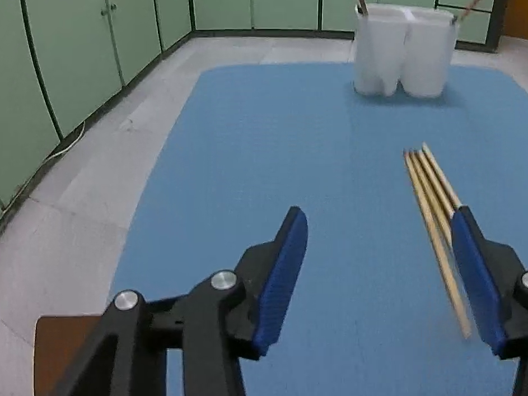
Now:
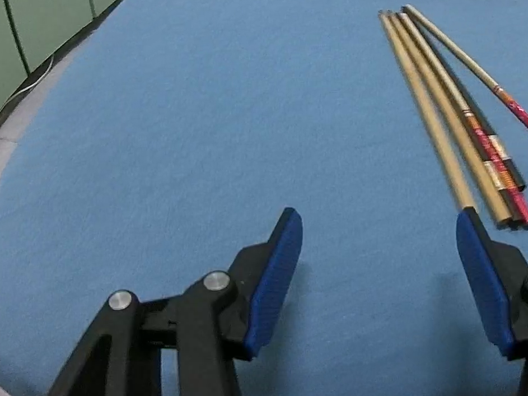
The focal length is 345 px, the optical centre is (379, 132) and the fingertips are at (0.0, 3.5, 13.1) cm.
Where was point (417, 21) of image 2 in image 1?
[435, 166]
